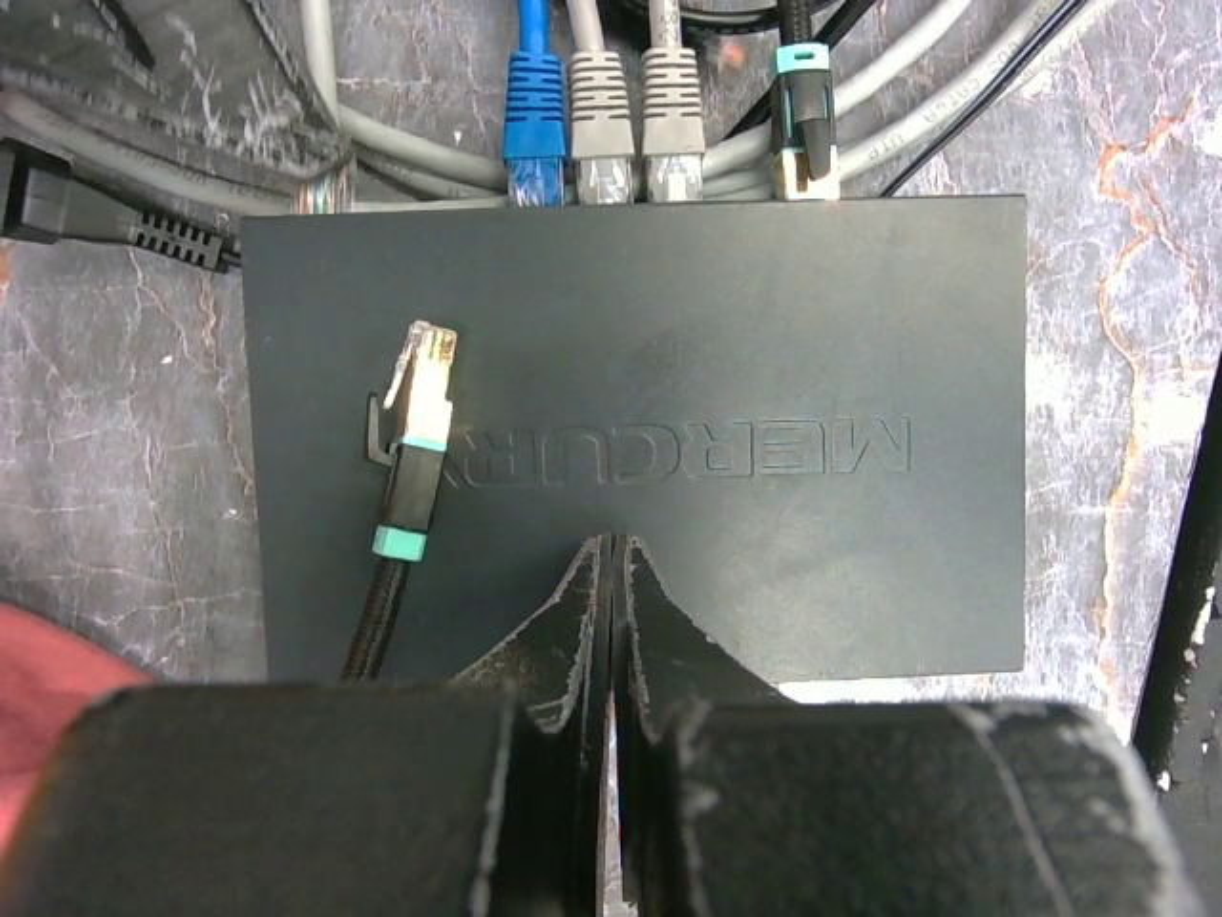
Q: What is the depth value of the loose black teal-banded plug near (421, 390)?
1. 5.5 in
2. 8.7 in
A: 1.
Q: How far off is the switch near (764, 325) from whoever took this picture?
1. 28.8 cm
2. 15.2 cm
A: 2.
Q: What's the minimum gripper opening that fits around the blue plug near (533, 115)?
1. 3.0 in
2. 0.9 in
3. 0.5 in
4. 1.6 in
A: 3.
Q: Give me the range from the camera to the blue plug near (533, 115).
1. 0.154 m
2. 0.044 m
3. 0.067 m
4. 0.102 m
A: 1.
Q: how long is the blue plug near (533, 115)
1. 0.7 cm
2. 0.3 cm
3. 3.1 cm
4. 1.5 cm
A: 3.
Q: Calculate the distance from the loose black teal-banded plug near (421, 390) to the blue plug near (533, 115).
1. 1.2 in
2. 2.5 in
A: 2.
